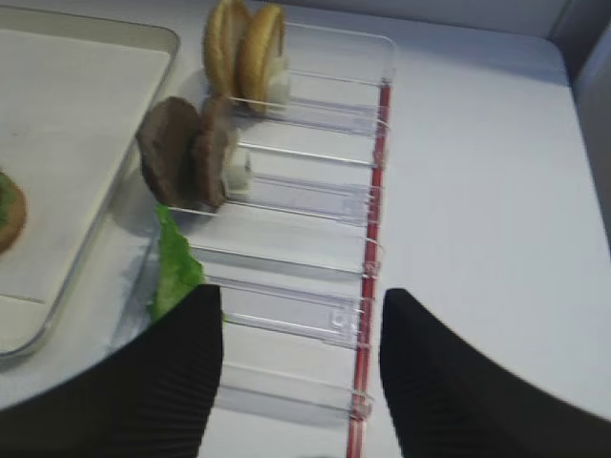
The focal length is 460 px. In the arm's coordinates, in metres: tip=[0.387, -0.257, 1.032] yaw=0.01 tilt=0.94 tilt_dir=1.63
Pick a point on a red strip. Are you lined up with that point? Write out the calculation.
Red strip: pixel (368, 290)
Spot straight below the gripper: (327, 434)
Gap right in the image ~ 0.035 m
Gap up in the image ~ 0.105 m
Image right, in the arm's axes = (cos(yaw), sin(yaw)) = (cos(0.01), sin(0.01)) = (1.000, 0.010)
Image up, in the arm's axes = (-sin(yaw), cos(yaw)) = (-0.010, 1.000)
Move = gap right * image right + gap up * image up = 0.035 * (1.000, 0.010) + 0.105 * (-0.010, 1.000) = (0.034, 0.105) m
New position = tip + move = (0.387, -0.257) + (0.034, 0.105) = (0.421, -0.152) m
Distance to move = sqrt(0.034**2 + 0.105**2) = 0.110 m
Lined up (within 0.02 m)? 0.110 >= 0.02, so no
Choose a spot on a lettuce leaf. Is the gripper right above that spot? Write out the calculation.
Lettuce leaf: pixel (181, 272)
Spot straight below the gripper: (327, 434)
Gap right in the image ~ -0.086 m
Gap up in the image ~ 0.079 m
Image right, in the arm's axes = (cos(yaw), sin(yaw)) = (cos(0.01), sin(0.01)) = (1.000, 0.010)
Image up, in the arm's axes = (-sin(yaw), cos(yaw)) = (-0.010, 1.000)
Move = gap right * image right + gap up * image up = -0.086 * (1.000, 0.010) + 0.079 * (-0.010, 1.000) = (-0.087, 0.078) m
New position = tip + move = (0.387, -0.257) + (-0.087, 0.078) = (0.300, -0.179) m
Distance to move = sqrt((-0.087)**2 + 0.078**2) = 0.117 m
Lined up (within 0.02 m)? 0.117 >= 0.02, so no
